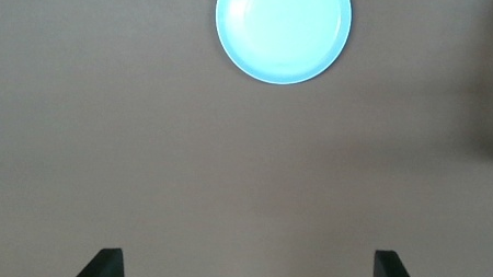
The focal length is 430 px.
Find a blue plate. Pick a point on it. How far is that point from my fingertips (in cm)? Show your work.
Where the fingertips would meet: pixel (248, 274), depth ≈ 16.4 cm
Blue plate: pixel (283, 8), depth ≈ 58.9 cm
Forward = object depth − fingertip depth = 58.9 − 16.4 = 42.5 cm
Right of the fingertips ≈ 2.2 cm
Down from the fingertips ≈ -20.9 cm
Distance = √(forward² + right² + down²) = √(42.5² + 2.2² + (-20.9)²) = 47.4 cm
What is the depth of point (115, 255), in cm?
14.4
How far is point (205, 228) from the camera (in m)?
0.663
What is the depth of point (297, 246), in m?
0.662
